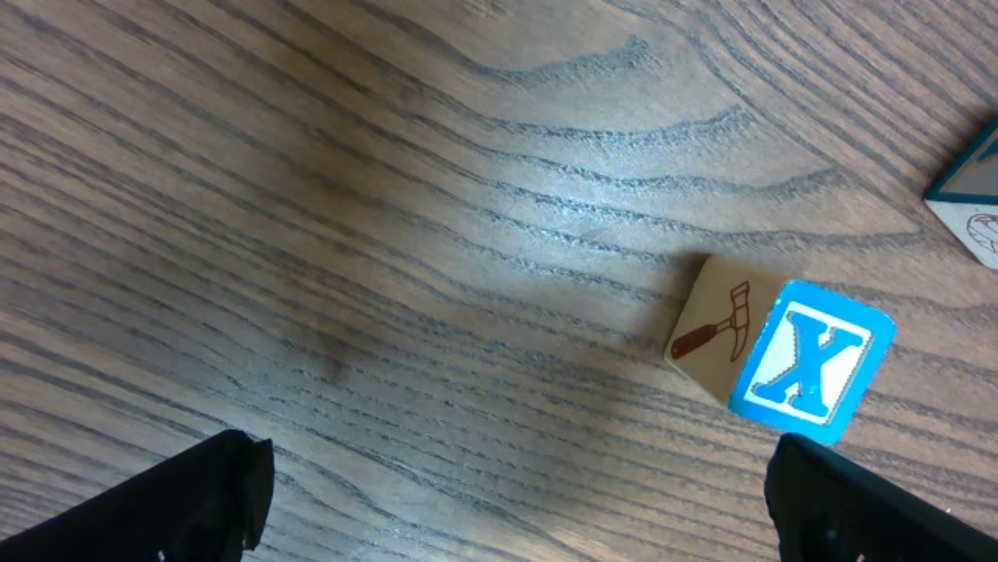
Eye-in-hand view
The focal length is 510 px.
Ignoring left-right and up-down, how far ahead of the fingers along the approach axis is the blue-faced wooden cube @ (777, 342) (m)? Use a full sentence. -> The gripper's remaining advance to be level with the blue-faced wooden cube @ (777, 342) is 0.018 m.
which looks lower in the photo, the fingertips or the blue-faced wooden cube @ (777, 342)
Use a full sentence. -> The fingertips are lower in the photo.
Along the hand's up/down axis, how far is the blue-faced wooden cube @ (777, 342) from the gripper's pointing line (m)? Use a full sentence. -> Relative to where the jaws point in the wrist view, the blue-faced wooden cube @ (777, 342) is 0.015 m up.
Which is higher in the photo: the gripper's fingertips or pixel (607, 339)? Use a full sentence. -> Pixel (607, 339) is higher in the photo.
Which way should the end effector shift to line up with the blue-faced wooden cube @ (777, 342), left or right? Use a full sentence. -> The side of the gripper that the blue-faced wooden cube @ (777, 342) is on is the right.
